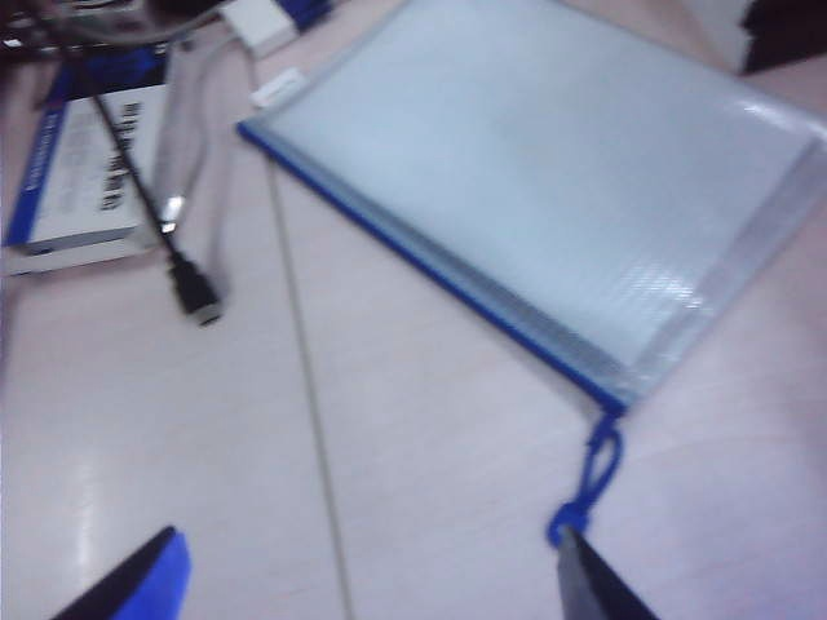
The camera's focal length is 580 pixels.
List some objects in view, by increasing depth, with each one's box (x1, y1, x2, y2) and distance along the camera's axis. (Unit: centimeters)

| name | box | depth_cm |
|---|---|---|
| black USB cable | [19, 0, 222, 326] | 34.7 |
| white cable | [167, 34, 238, 213] | 39.4 |
| white power adapter | [220, 0, 298, 58] | 45.9 |

